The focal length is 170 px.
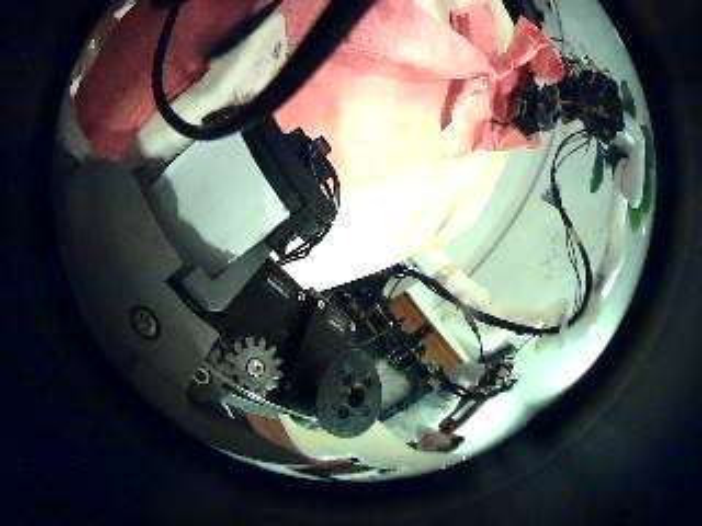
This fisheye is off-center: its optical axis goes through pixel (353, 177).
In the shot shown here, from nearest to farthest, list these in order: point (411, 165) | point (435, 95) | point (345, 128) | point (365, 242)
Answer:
point (345, 128) < point (435, 95) < point (411, 165) < point (365, 242)

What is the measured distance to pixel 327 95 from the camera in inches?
5.64

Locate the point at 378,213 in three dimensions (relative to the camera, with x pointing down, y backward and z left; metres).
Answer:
(0.061, -0.273, -0.041)

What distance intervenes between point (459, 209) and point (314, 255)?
456mm

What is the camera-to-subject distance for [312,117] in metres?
0.147

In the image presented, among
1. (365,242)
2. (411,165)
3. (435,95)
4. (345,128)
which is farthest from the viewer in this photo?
(365,242)

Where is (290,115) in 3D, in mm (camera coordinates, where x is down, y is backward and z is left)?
(-56, -138, 56)

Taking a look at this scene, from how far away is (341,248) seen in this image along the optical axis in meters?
0.275

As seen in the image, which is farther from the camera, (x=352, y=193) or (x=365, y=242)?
(x=365, y=242)

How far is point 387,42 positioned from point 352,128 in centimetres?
10.0

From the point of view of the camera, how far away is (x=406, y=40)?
147 mm

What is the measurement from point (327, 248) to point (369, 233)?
0.261 feet

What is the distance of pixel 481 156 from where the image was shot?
0.377 metres

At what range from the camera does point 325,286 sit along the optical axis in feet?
1.059

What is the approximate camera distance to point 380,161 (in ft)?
0.715

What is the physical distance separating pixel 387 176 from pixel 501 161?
585mm

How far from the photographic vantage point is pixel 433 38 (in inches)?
6.29

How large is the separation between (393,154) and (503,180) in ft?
3.704

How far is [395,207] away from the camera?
0.945 ft

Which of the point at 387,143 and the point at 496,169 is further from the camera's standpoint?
the point at 496,169

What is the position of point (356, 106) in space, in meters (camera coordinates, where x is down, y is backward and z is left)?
(-0.073, -0.162, -0.003)

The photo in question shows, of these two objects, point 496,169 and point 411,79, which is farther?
point 496,169

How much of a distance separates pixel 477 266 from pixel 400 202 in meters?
1.319
